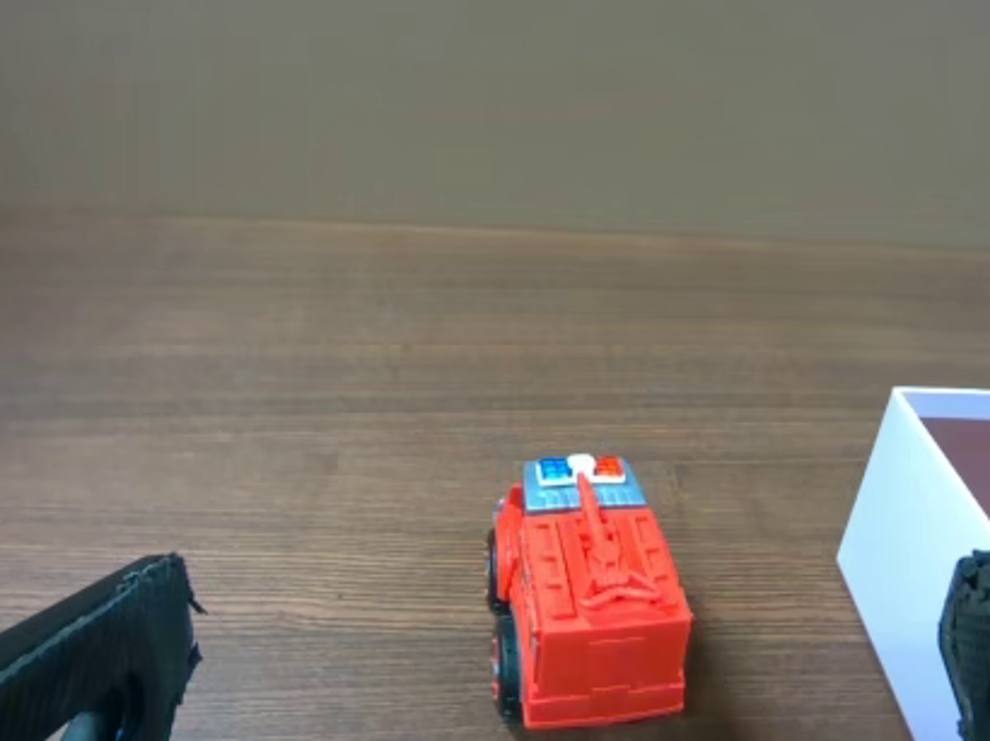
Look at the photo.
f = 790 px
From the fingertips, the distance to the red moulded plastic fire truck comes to 146 millimeters.
